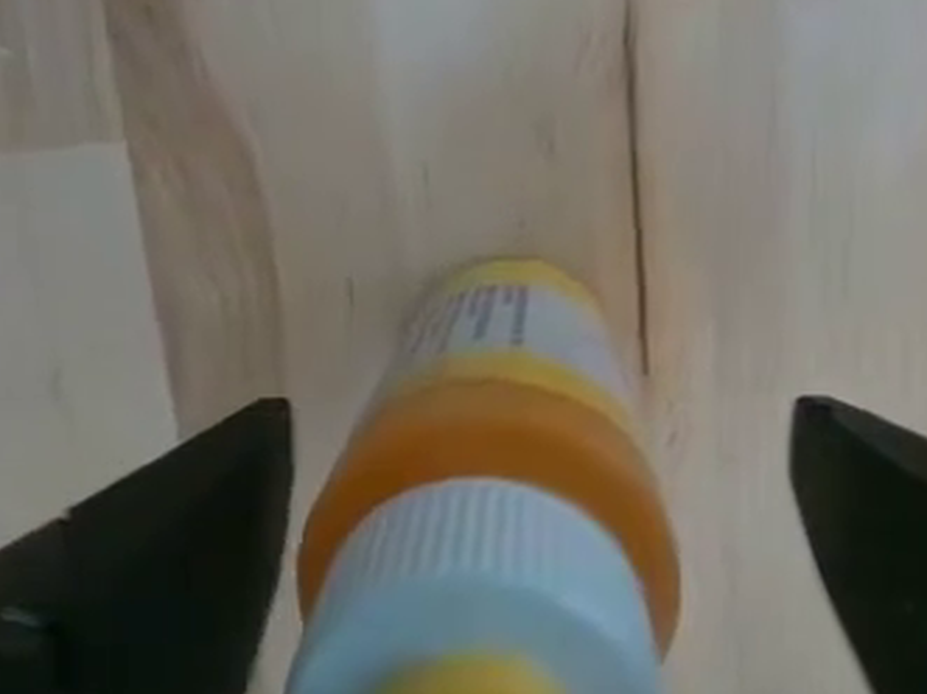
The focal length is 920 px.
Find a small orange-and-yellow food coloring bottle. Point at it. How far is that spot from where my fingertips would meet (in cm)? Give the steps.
Where the fingertips would meet: at (565, 453), depth: about 10.9 cm
Small orange-and-yellow food coloring bottle: at (488, 535), depth: about 6.3 cm
Forward = object depth - fingertip depth = 6.3 - 10.9 = -4.6 cm
Right of the fingertips: about -1.0 cm
Down from the fingertips: about -0.2 cm
Distance = sqrt(forward^2 + right^2 + down^2) = sqrt((-4.6)^2 + (-1.0)^2 + (-0.2)^2) = 4.7 cm
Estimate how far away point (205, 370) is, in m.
0.158
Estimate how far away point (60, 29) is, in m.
0.147
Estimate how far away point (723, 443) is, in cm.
15.5
